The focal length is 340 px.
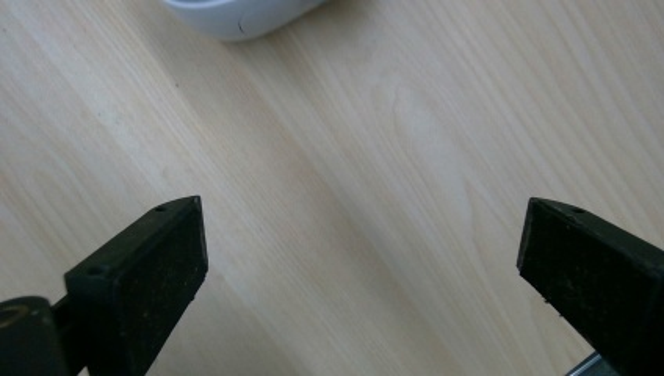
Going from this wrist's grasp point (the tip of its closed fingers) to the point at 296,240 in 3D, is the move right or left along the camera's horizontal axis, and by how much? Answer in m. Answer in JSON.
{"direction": "left", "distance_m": 0.029}

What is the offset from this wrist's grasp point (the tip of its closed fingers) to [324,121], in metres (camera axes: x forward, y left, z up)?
(0.085, 0.013, 0.045)

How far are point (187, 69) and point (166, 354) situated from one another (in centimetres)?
16.3

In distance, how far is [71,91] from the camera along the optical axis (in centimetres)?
18.6

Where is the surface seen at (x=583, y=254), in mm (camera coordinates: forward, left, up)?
(72, -54, -14)

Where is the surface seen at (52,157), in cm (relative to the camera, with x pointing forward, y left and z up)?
(18.6, 15.4, 1.7)

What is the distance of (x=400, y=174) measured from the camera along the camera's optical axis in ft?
0.665

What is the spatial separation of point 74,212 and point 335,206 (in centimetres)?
14.7

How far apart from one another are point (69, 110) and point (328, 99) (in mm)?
143

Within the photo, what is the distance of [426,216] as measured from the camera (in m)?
0.206

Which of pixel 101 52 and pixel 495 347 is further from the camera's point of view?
pixel 495 347

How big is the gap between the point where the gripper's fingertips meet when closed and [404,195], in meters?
0.098

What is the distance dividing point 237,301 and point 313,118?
115 millimetres

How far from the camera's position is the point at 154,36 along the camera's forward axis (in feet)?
0.614

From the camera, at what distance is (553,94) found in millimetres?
210

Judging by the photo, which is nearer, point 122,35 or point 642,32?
point 122,35

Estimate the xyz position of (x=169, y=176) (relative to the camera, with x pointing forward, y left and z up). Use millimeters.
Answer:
(192, 91, 6)

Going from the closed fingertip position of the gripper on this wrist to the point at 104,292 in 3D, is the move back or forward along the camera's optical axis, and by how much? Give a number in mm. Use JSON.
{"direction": "back", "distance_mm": 56}

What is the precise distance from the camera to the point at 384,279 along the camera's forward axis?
205mm

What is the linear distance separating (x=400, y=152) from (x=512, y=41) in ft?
0.321

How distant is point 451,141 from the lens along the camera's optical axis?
20.5cm

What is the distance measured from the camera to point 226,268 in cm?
19.7

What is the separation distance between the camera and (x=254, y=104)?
0.635 feet

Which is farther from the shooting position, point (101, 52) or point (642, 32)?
point (642, 32)

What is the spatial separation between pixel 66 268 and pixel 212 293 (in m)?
0.081
